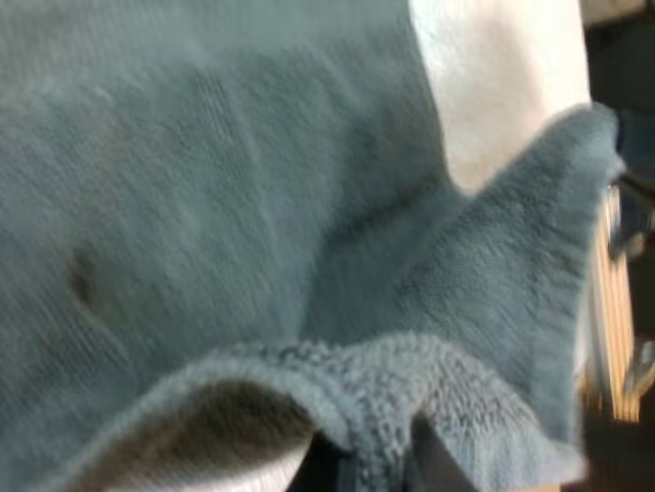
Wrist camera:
Work out how far the surface at (369, 131) is from the camera's viewpoint.

0.239 m

How far away does the surface at (209, 154) sit from the point where this was shot?

0.180 m

How far is the surface at (209, 154) from the surface at (413, 99)?

0.115 m

how far past the surface at (140, 203) is the surface at (278, 112), depth-wise

0.040 m

Could you check if the surface at (18, 187) is closer to the camera than 0.096 m? Reply YES or NO.

NO

Who's closer to the camera, the surface at (413, 99) or the surface at (281, 88)?

the surface at (281, 88)

